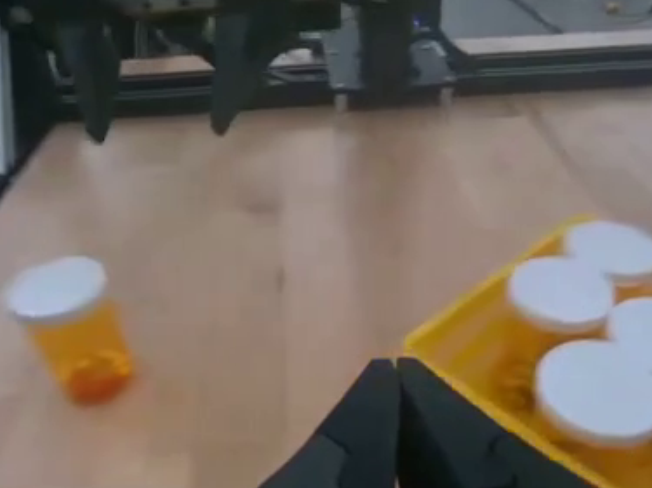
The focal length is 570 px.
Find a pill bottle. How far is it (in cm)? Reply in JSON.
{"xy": [59, 306], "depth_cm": 25.9}
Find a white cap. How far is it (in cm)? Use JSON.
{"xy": [602, 396], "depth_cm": 20.6}
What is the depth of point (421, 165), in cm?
48.8
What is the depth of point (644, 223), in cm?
41.2
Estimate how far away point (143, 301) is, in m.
0.36
